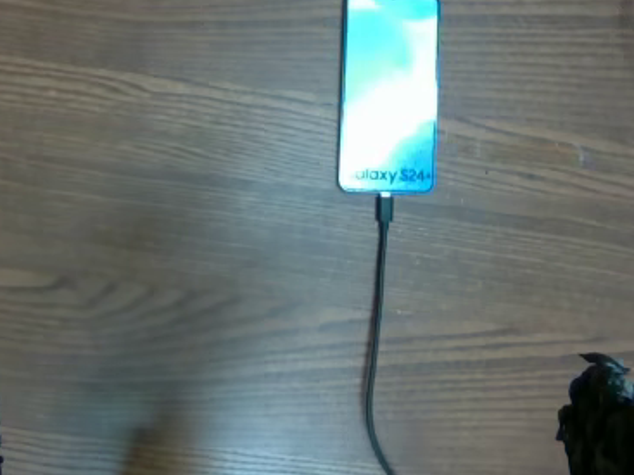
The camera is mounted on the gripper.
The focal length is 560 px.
gripper move toward the phone at [393, 18]	right: 99 millimetres, up: 12 millimetres, forward: 387 millimetres
